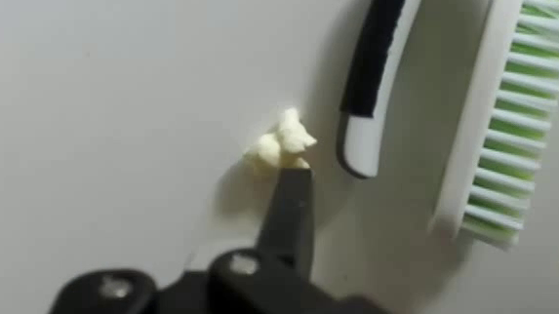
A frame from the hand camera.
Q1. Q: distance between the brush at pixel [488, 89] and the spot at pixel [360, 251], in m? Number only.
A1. 0.082

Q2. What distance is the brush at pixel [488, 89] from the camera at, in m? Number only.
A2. 0.214

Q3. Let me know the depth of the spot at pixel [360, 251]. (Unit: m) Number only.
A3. 0.263

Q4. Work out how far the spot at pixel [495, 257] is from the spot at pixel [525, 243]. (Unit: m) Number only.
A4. 0.013

